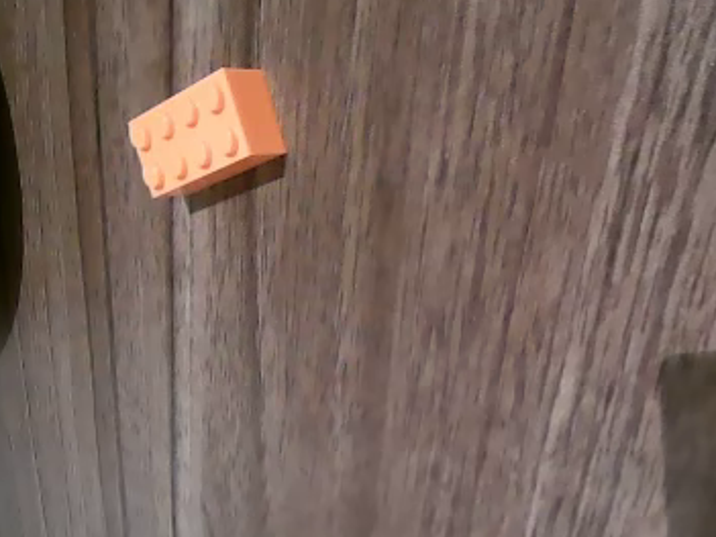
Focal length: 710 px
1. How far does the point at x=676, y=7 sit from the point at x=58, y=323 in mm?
189mm.
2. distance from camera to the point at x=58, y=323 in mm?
226mm.
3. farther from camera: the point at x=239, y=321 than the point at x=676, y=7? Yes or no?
Yes.
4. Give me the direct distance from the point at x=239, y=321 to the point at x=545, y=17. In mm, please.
96mm.
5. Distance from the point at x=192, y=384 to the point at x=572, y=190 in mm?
115mm.
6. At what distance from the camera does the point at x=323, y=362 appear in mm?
160mm.
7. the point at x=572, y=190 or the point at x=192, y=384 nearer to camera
The point at x=572, y=190.
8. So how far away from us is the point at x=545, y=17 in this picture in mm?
120mm.
